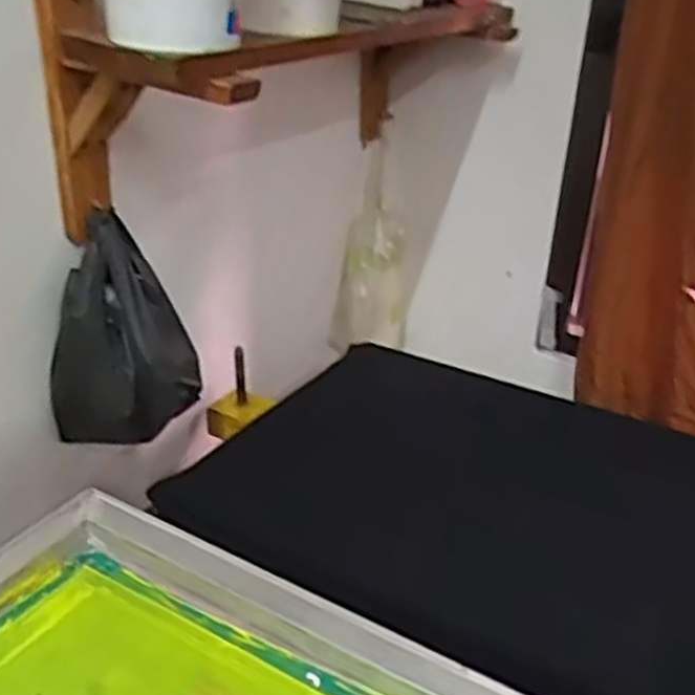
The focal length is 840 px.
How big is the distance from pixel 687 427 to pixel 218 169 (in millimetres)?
712

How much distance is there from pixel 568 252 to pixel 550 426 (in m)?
0.478

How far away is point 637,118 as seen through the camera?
3.701 ft

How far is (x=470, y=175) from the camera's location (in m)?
1.236

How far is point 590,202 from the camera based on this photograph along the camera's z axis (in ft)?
4.233

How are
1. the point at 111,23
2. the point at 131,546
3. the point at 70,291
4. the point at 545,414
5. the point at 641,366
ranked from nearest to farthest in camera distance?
the point at 111,23 → the point at 131,546 → the point at 70,291 → the point at 545,414 → the point at 641,366

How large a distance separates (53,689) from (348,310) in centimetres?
79.4

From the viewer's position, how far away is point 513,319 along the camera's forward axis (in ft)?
4.267

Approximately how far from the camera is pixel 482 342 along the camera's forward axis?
1.326m

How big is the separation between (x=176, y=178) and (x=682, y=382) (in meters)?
0.692

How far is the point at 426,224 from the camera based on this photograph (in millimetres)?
1291

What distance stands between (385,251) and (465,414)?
0.388 meters

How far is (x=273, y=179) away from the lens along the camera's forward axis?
3.755 feet

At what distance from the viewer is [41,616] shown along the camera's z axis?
68.3 cm

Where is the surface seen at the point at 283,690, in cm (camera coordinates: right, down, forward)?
(-4.7, 25.3, 62.6)

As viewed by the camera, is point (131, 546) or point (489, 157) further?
point (489, 157)

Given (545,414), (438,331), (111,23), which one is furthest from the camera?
(438,331)

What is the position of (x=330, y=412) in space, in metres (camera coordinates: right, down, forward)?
(-0.021, 0.082, 1.057)

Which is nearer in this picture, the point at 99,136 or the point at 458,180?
the point at 99,136

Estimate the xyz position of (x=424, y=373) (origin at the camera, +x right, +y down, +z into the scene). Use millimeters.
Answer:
(96, 33, 1051)

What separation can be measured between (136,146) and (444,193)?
1.691 feet

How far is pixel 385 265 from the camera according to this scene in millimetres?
1307
